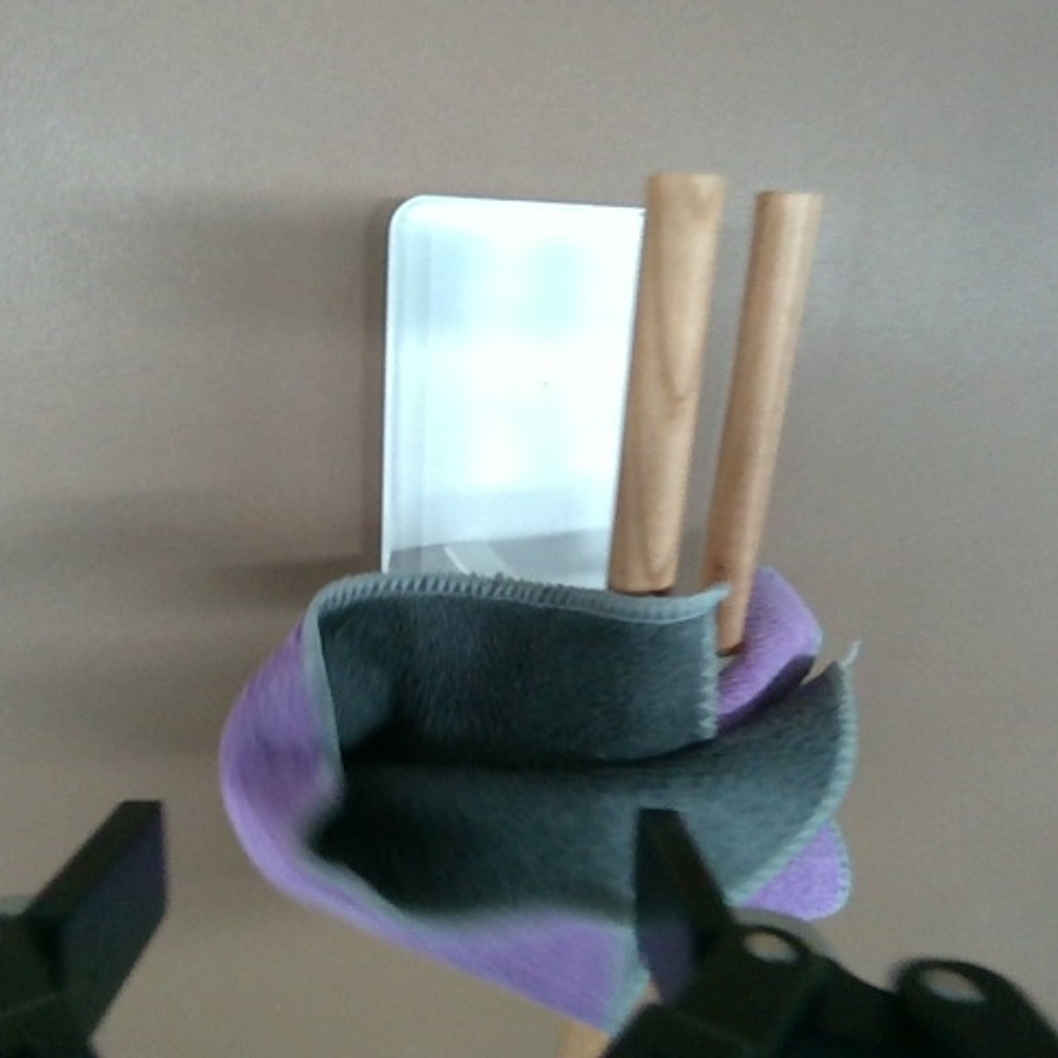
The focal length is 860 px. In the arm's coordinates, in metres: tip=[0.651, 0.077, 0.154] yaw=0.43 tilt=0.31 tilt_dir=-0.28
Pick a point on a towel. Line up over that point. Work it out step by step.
Towel: pixel (441, 761)
Where the gripper would land: (384, 799)
Offset right in the image ≈ 0.015 m
Offset up in the image ≈ 0.001 m
Image right, in the arm's axes = (cos(yaw), sin(yaw)) = (cos(0.43), sin(0.43)) = (0.909, 0.417)
Image up, in the arm's axes = (-sin(yaw), cos(yaw)) = (-0.417, 0.909)
Move = offset right · image right + offset up · image up = 0.015 · (0.909, 0.417) + 0.001 · (-0.417, 0.909) = (0.013, 0.007) m
Goal = tip + move = (0.651, 0.077) + (0.013, 0.007) = (0.664, 0.084) m
Length of the move = √(0.013² + 0.007²) = 0.015 m
Already lined up (within 0.02 m)? 0.015 < 0.02, so yes
